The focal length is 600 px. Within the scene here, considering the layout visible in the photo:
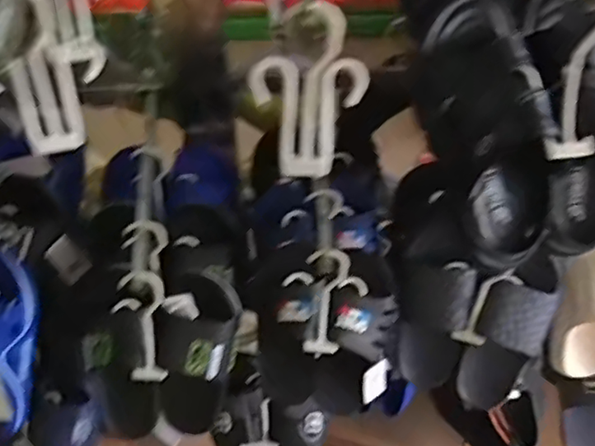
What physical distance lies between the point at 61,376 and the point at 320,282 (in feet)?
1.818

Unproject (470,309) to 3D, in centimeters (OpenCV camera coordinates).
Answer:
(23.0, 11.5, 79.6)

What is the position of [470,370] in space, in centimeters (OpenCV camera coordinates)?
(24.2, 20.7, 84.0)

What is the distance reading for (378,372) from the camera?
833mm

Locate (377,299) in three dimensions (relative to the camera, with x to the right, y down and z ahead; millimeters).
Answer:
(107, 103, 808)

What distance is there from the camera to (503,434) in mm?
1133

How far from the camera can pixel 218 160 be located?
3.053 feet

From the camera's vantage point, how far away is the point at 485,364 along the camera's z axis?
2.697 ft

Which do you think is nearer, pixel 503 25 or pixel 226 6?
pixel 503 25

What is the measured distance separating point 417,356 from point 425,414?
46.6cm

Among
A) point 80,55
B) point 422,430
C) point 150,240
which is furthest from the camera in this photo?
point 422,430

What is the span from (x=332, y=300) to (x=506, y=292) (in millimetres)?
231

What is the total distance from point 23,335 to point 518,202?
0.633 metres

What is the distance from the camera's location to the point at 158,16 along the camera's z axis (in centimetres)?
91.4

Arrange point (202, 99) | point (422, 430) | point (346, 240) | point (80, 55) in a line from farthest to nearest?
point (422, 430) → point (202, 99) → point (346, 240) → point (80, 55)

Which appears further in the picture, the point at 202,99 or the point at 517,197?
the point at 202,99

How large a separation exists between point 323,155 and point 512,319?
41.0cm

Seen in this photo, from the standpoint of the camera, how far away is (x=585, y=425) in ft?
3.673

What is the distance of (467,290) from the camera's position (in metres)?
0.791

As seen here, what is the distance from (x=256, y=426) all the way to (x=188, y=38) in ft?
2.166

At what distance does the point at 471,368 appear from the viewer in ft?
2.751

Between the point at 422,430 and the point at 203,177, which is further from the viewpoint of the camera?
the point at 422,430

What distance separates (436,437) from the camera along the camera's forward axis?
1.269 m
